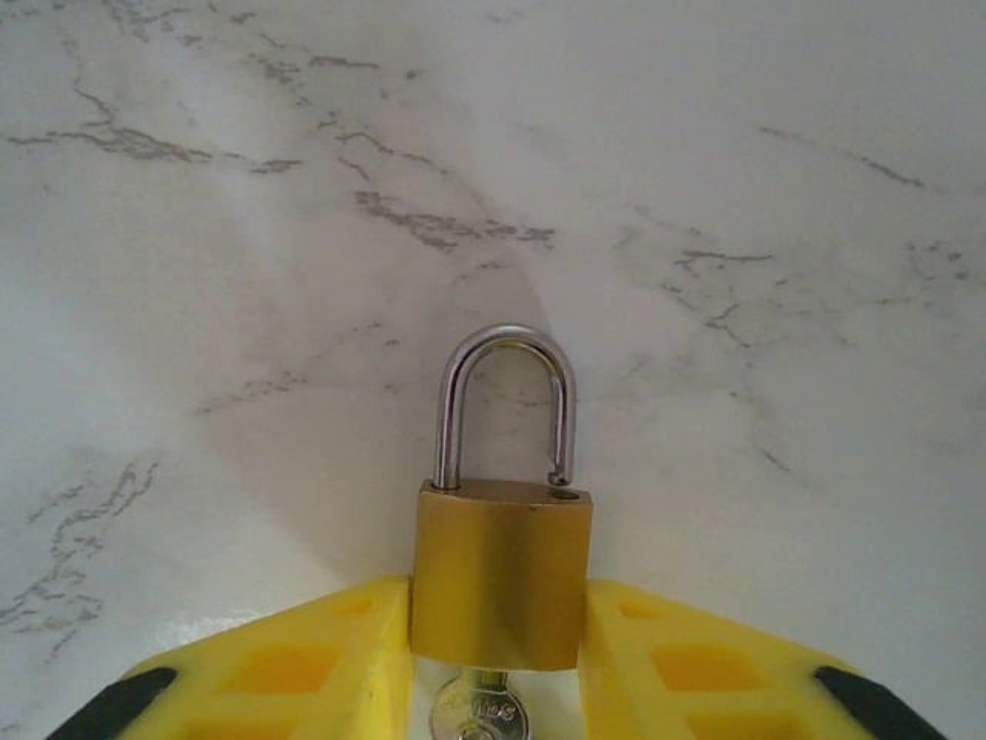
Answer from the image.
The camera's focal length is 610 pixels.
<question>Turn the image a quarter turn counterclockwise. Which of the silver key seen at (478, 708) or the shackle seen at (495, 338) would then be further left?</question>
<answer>the shackle</answer>
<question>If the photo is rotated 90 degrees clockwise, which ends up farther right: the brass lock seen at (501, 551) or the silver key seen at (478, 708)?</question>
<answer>the brass lock</answer>
